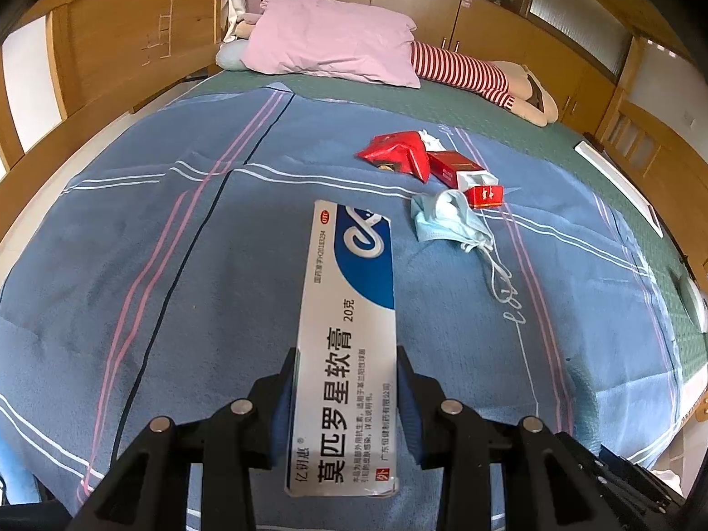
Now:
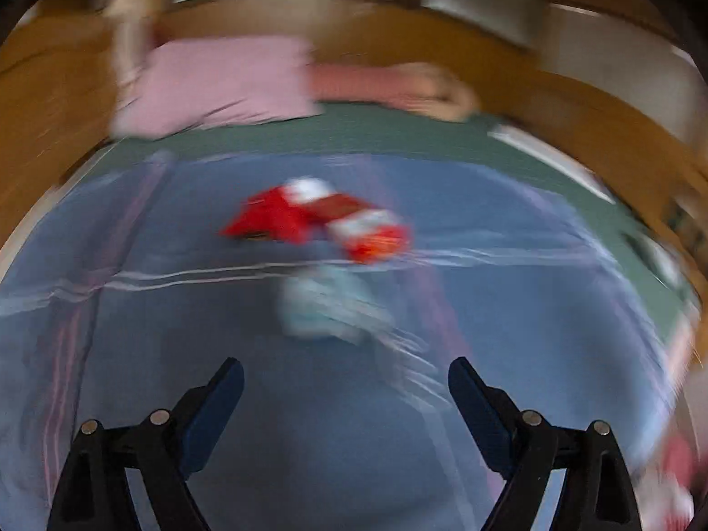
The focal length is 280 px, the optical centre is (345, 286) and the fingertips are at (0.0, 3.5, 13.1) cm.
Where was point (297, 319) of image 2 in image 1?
[428, 227]
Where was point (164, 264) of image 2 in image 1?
[296, 167]
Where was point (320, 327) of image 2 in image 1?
[445, 237]
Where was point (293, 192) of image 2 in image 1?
[422, 139]
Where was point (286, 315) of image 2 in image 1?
[418, 224]
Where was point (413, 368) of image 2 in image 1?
[505, 289]
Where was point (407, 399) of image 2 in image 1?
[500, 309]
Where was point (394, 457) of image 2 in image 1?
[490, 350]
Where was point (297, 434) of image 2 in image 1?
[420, 314]
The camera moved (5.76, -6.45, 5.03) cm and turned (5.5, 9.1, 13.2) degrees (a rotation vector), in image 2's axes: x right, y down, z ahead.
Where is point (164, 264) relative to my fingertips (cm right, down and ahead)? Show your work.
Match in image 1: (296, 167)
Lens distortion: too large to triangulate
Depth by eye ≈ 23.8 cm
Right of the camera ≈ -18.2 cm
Down from the camera ≈ -2.2 cm
From the fingertips = (right, down, depth) - fingertips = (-18.2, -2.2, 23.8) - (0.0, 3.5, 13.1) = (-18.2, -5.7, 10.7) cm
Is that point where the fingertips would close? no
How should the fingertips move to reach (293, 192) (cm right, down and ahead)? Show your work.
Match in image 1: (422, 139)
Lens distortion: too large to triangulate
Depth by eye ≈ 28.1 cm
Right of the camera ≈ -5.5 cm
Down from the camera ≈ -10.0 cm
From the fingertips = (right, down, depth) - fingertips = (-5.5, -10.0, 28.1) - (0.0, 3.5, 13.1) = (-5.5, -13.5, 15.0) cm
Is that point where the fingertips would close? no
